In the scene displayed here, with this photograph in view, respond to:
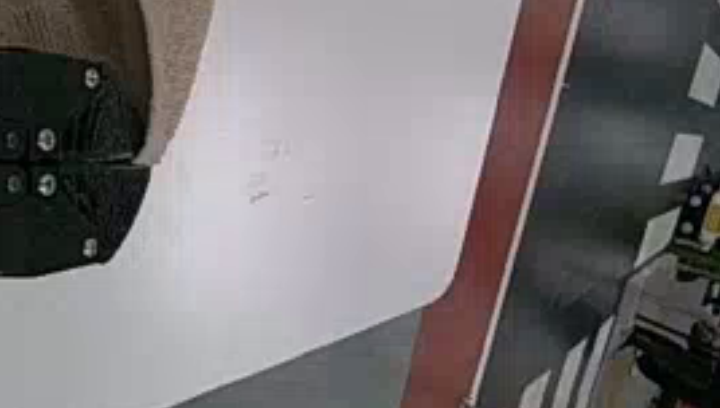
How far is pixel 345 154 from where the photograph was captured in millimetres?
439

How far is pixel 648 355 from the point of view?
656.8cm

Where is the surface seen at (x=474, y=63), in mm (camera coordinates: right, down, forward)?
(108, -134, 547)

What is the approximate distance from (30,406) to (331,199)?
0.23 metres

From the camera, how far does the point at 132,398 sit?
1.168ft

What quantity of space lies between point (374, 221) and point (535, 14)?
2366 mm

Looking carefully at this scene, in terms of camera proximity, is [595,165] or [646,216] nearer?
[595,165]

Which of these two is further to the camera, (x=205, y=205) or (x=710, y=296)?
(x=710, y=296)

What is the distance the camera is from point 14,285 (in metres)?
0.27

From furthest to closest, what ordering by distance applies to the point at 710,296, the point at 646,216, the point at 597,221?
the point at 710,296, the point at 646,216, the point at 597,221

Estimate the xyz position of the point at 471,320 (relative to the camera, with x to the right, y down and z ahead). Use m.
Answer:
(0.568, 0.594, 3.061)

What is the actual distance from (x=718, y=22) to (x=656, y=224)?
7.372 feet

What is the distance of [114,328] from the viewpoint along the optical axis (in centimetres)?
32.8

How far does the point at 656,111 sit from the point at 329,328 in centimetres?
531.3

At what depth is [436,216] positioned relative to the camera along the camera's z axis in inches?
22.99

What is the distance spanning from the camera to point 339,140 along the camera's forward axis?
429 millimetres

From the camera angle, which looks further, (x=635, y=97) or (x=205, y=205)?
(x=635, y=97)

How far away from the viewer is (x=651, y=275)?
6.99 metres

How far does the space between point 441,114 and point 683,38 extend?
542.0 centimetres

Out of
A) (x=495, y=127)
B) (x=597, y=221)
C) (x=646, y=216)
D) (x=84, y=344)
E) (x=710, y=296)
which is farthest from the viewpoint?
(x=710, y=296)

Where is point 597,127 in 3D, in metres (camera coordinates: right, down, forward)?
(1.547, -0.503, 3.809)

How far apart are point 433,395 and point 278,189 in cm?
276.5

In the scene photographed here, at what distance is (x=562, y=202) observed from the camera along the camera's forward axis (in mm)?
3697
